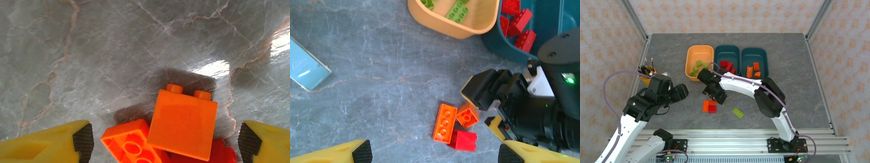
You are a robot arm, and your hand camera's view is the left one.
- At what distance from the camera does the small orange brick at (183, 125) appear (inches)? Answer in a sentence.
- Along the camera's viewing axis, the small orange brick at (183, 125) is 3.9 inches out.
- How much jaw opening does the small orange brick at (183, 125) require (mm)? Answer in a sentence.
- A grasp on the small orange brick at (183, 125) requires a jaw opening of about 32 millimetres.
